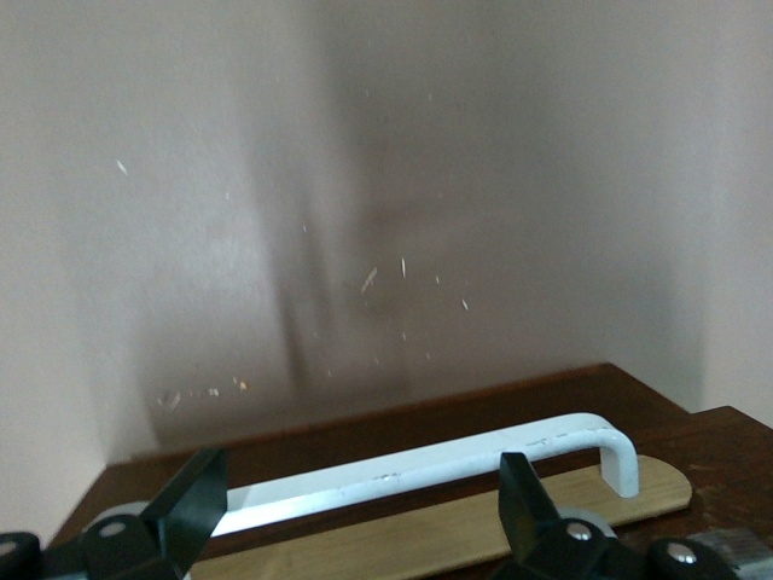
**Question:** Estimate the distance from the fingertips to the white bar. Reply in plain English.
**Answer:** Measured at the fingertips, my distance to the white bar is 42mm.

